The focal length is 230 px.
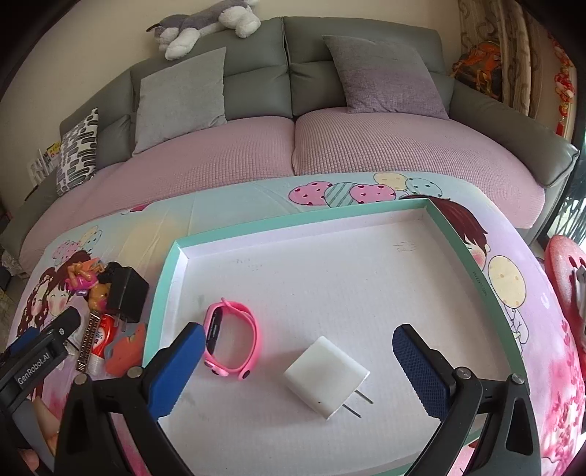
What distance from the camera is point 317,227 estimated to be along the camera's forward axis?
9.23 inches

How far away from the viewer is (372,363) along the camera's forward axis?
5.81 inches

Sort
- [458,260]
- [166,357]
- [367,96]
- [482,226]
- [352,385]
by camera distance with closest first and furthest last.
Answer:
[166,357] → [352,385] → [458,260] → [482,226] → [367,96]

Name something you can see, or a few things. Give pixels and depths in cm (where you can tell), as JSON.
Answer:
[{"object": "white charger", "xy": [324, 377], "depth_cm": 12.4}, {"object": "pink band", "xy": [231, 341]}, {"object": "tray", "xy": [167, 293], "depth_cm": 19.2}]

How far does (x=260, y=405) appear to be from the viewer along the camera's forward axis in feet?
0.451

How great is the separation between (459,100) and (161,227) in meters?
1.173

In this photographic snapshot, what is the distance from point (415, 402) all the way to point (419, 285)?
10.4cm

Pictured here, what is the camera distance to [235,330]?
17.9 cm

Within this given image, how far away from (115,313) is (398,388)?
0.896 feet

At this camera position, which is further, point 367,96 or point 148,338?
point 367,96

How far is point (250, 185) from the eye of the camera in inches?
13.10

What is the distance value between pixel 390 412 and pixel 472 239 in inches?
8.20

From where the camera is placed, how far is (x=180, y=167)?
441 millimetres

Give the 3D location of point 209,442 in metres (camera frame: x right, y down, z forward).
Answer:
(-0.066, 0.139, 0.118)

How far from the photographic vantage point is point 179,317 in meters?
0.193

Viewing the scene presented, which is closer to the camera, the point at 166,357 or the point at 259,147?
the point at 166,357

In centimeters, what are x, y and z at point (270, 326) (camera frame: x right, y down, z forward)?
(-2.2, 5.6, 17.9)

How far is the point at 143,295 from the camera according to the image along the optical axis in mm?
211
